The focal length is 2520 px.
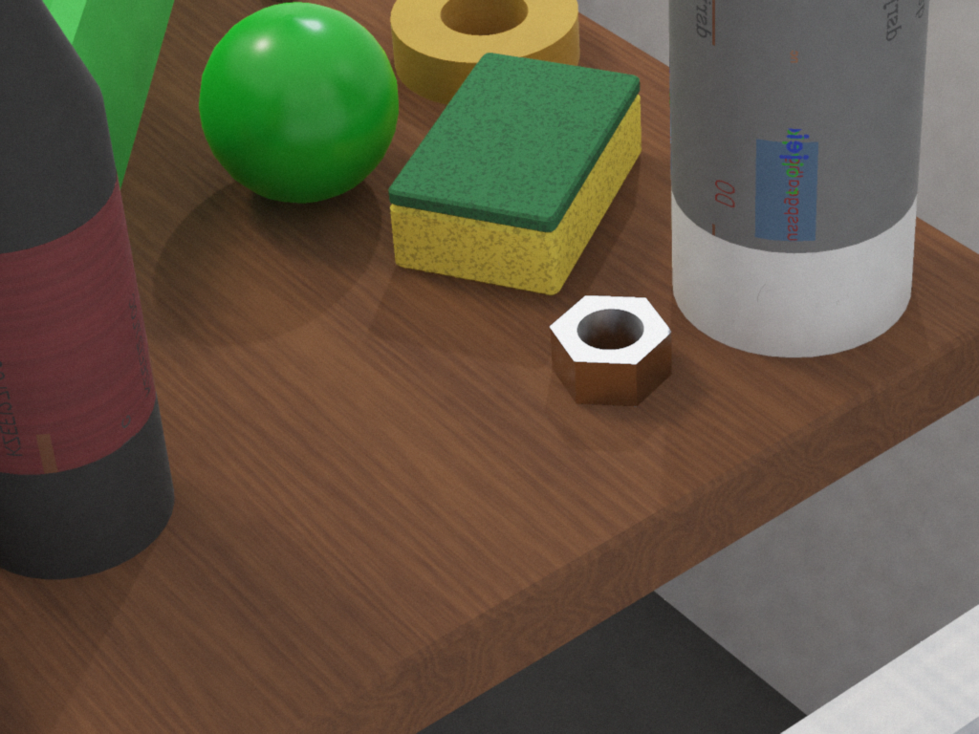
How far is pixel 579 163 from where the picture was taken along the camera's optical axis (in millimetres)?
810

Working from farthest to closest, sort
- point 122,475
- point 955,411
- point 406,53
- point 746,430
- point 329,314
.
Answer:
point 955,411
point 406,53
point 329,314
point 746,430
point 122,475

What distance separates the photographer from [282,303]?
0.81m

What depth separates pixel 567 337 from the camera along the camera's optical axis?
764 mm

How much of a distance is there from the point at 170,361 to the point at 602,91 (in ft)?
0.57

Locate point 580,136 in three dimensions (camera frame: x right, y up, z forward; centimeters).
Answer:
(3.0, 7.5, 82.2)

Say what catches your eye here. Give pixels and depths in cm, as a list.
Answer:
- sponge (516, 173): 80.8 cm
- ball (298, 102): 81.0 cm

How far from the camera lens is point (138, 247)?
2.762 feet

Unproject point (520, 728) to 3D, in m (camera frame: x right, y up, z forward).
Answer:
(0.022, -0.254, 1.771)

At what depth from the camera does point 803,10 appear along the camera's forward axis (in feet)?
2.29

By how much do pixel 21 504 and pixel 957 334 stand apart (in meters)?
0.29

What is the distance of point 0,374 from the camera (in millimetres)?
671

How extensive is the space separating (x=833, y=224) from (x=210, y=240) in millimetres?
218

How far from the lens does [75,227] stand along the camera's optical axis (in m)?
0.65

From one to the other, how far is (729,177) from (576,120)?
3.90 inches

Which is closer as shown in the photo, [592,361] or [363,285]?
[592,361]

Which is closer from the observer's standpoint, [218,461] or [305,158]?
[218,461]

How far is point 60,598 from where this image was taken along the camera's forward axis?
71.2cm
